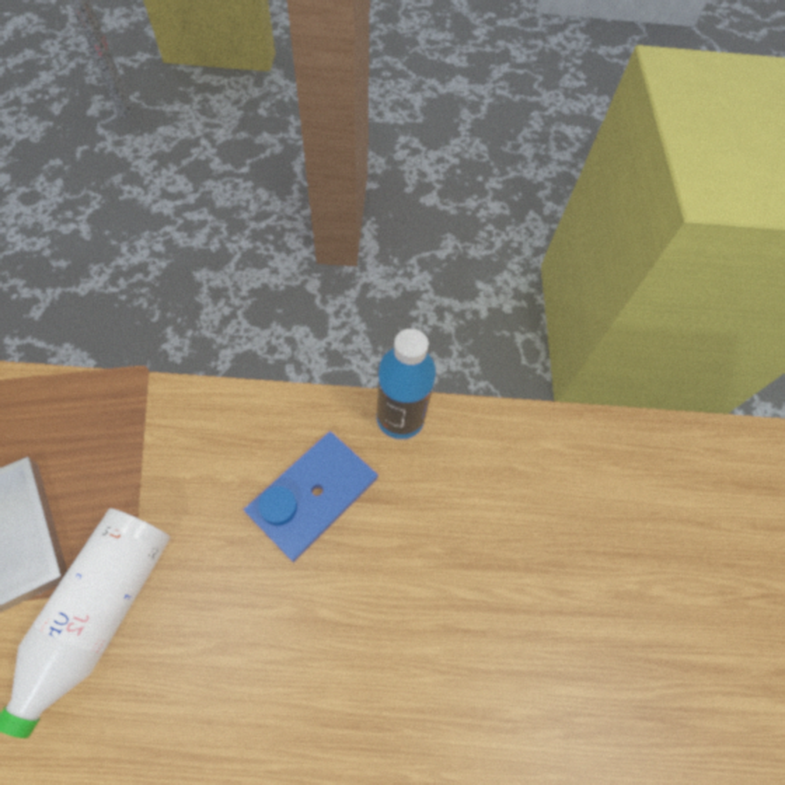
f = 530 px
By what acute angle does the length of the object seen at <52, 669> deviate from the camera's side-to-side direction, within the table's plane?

69°

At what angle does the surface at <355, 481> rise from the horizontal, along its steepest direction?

0°

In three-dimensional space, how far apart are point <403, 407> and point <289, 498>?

148 millimetres

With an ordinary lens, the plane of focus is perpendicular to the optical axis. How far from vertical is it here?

62°

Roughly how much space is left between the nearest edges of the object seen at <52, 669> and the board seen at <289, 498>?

72 millimetres

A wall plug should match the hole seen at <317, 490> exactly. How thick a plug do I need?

13 millimetres

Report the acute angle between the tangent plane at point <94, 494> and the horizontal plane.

0°

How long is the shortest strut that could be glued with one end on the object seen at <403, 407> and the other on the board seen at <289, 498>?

44 millimetres

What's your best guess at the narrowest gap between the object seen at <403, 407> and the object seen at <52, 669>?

242 millimetres

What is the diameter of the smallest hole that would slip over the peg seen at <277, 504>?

37 millimetres

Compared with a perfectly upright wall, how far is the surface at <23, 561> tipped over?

90°

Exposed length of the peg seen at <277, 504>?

15 millimetres

